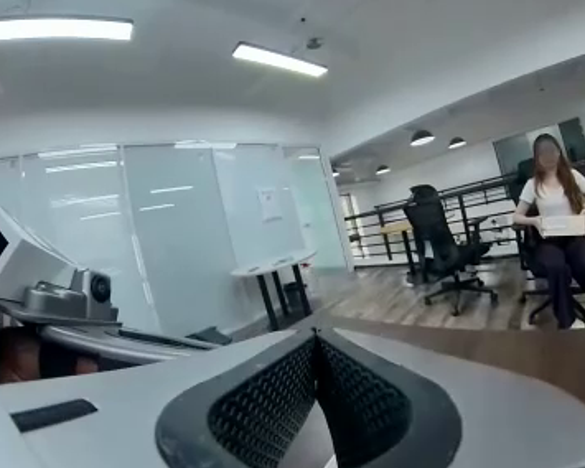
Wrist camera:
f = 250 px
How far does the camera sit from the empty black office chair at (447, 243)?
Around 181.1 cm
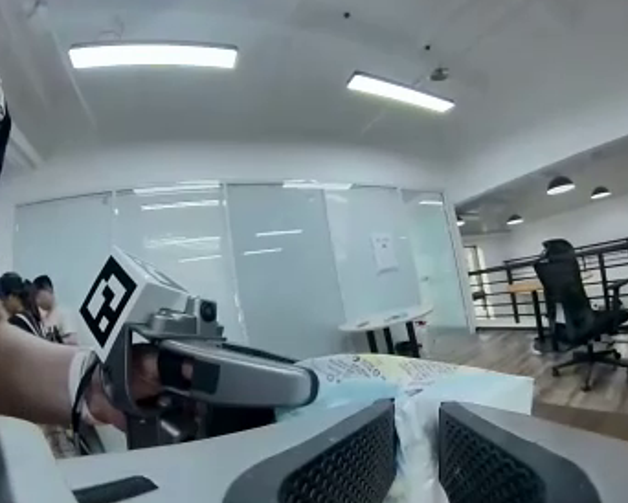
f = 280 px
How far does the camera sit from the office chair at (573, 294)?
Around 129.3 cm
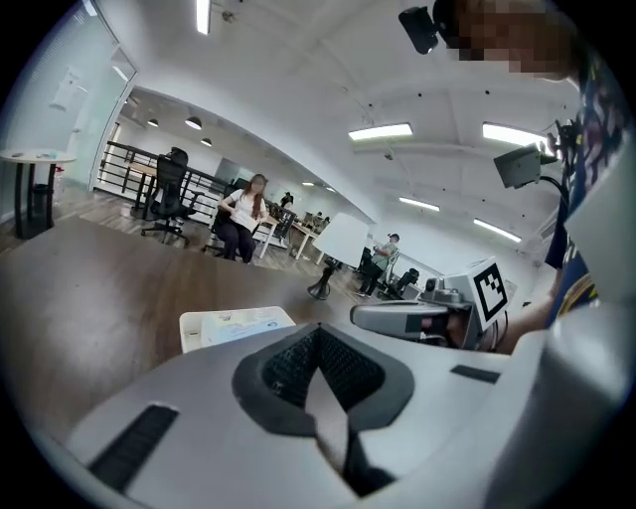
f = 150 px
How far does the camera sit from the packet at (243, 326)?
Around 25.1 cm
